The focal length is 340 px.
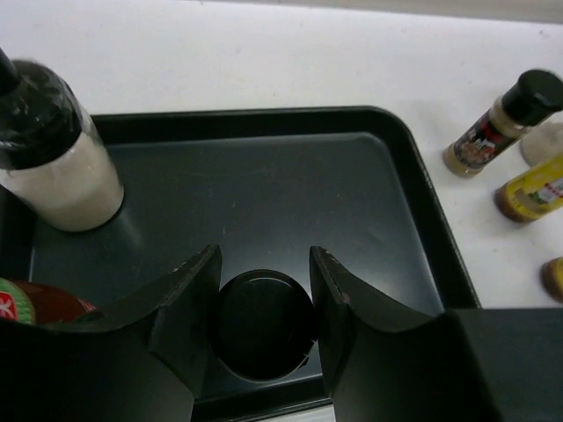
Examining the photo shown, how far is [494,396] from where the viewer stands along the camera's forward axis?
2.9 cm

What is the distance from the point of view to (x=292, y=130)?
0.33 m

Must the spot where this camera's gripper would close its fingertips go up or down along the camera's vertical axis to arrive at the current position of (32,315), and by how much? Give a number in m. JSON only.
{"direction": "down", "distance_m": 0.018}

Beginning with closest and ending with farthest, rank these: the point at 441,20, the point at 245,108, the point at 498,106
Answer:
the point at 498,106 < the point at 245,108 < the point at 441,20

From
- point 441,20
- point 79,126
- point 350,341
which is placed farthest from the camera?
point 441,20

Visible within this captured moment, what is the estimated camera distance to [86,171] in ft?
0.70

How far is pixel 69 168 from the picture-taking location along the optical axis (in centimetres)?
19.8

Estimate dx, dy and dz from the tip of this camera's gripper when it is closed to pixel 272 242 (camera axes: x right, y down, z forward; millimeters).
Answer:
(2, 5, 132)

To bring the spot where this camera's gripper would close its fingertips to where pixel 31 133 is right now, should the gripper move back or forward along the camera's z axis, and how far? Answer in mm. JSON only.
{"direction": "forward", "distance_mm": 20}

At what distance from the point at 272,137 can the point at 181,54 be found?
5.28 inches

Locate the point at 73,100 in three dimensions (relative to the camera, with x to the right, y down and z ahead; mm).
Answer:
(-112, -64, 188)

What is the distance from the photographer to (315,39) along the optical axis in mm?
395

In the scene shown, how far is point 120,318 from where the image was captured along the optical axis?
0.07m

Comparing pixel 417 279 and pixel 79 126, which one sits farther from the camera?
pixel 417 279

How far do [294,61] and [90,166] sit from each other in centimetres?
25.1

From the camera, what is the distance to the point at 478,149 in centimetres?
31.1

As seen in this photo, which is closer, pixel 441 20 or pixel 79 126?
pixel 79 126

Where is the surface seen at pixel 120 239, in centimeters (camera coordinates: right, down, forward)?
(-11.9, 1.8, 26.3)

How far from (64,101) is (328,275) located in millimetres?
168

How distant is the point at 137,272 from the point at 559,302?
36.1 centimetres

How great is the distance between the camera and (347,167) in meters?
0.33

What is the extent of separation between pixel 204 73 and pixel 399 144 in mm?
207

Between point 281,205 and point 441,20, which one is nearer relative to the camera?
point 281,205

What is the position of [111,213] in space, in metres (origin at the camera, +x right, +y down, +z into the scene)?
(-0.126, -0.002, 0.262)

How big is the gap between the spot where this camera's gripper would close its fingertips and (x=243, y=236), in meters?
0.13

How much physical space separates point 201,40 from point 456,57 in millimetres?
312

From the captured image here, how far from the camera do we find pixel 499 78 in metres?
0.42
